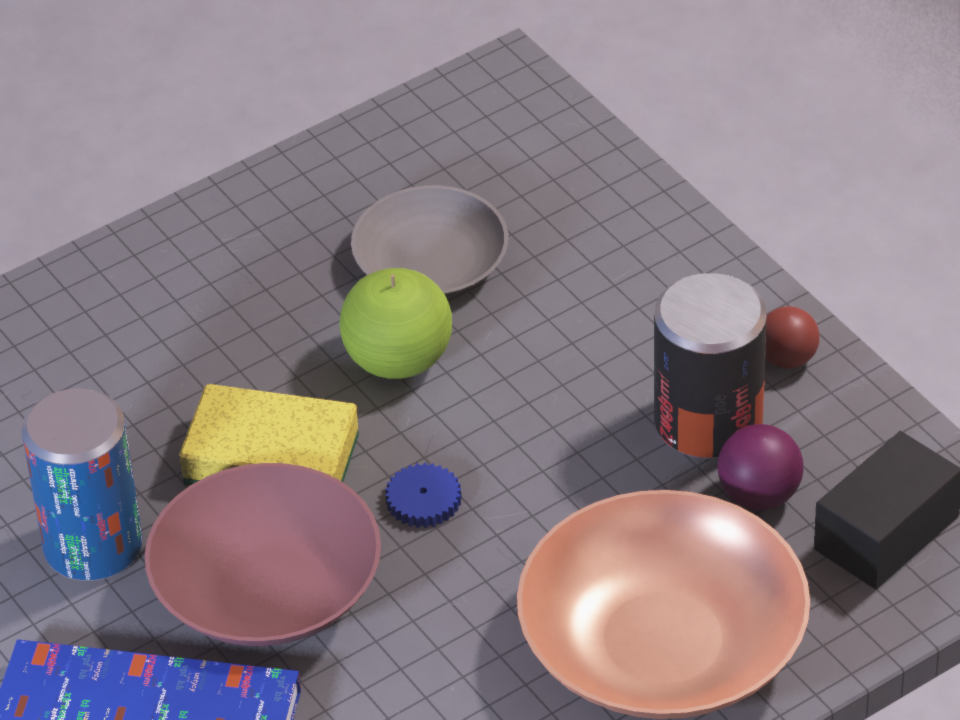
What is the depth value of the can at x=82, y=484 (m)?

2.27

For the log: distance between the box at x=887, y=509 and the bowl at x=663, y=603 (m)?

0.16

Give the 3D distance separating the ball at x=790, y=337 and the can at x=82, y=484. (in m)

0.50

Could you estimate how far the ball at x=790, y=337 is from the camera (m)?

2.43

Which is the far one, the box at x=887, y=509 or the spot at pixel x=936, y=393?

spot at pixel x=936, y=393

